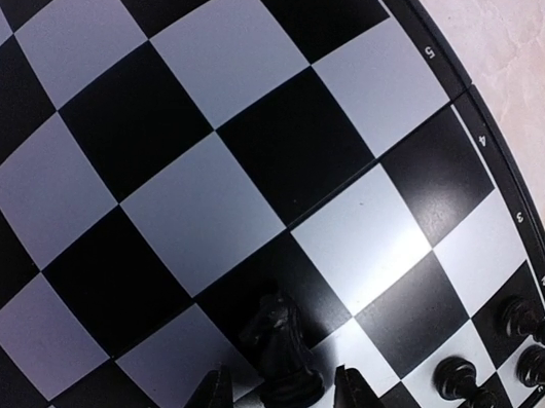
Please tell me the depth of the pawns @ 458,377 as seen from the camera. 0.102 metres.
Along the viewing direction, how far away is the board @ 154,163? 0.090 metres.
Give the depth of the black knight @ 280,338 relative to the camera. 0.091 metres.
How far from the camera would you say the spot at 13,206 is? 0.085 metres.
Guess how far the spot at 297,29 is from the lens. 0.093 metres.
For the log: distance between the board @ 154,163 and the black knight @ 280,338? 0.056 metres.
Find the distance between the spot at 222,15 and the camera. 0.090 metres.
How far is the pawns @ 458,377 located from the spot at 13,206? 0.148 metres.
